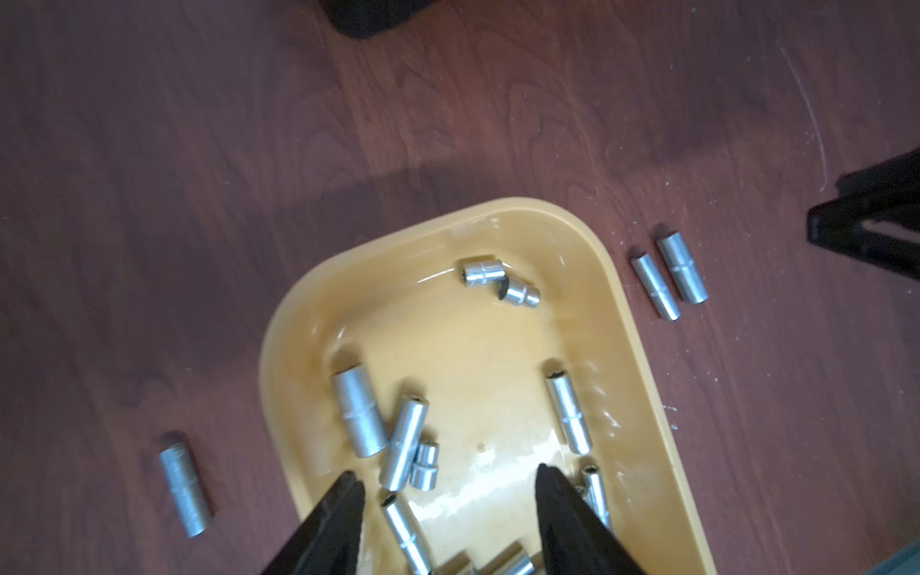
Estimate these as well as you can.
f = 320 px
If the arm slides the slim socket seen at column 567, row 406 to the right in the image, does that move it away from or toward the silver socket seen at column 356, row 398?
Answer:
away from
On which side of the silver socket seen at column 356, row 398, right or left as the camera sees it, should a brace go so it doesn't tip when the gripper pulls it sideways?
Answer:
right
